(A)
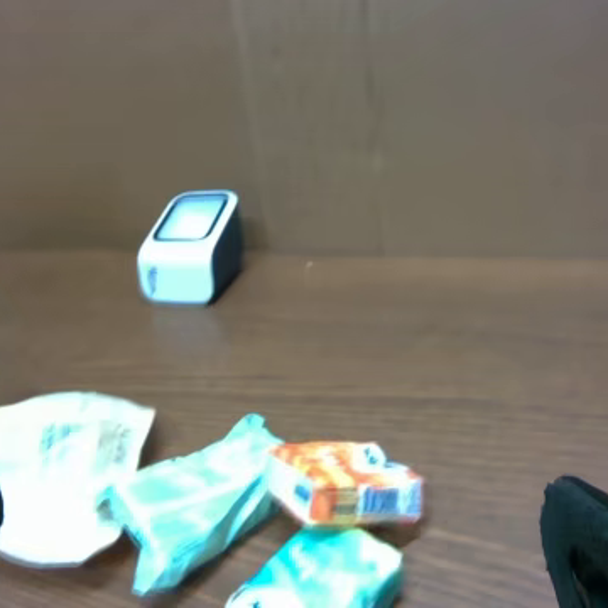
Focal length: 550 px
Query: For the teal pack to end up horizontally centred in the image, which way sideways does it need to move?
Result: Right
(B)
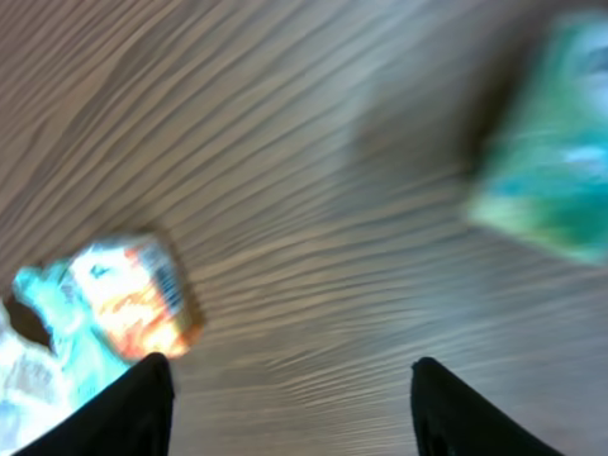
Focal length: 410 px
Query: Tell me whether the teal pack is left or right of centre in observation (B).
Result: Right
